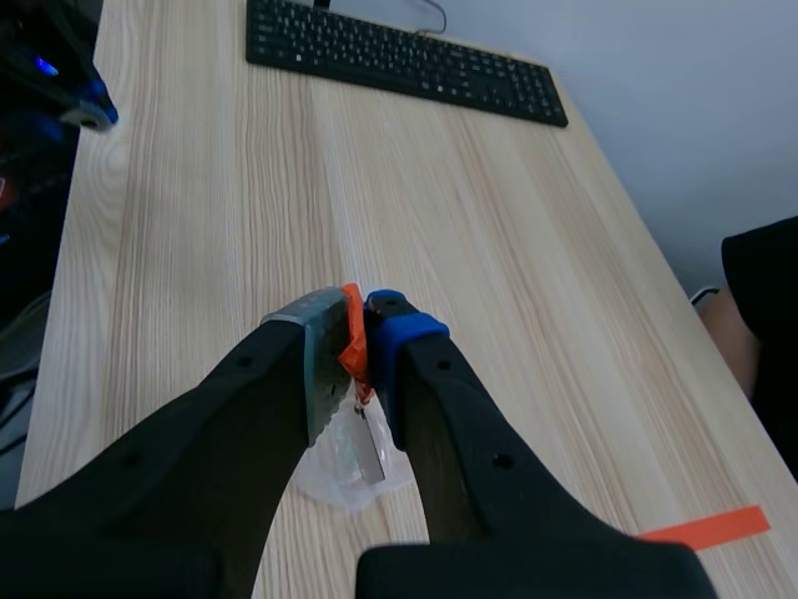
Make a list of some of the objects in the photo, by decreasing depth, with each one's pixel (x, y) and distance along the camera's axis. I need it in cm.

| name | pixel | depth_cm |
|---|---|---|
| black keyboard | [282, 34] | 54.2 |
| orange tape strip | [700, 534] | 38.2 |

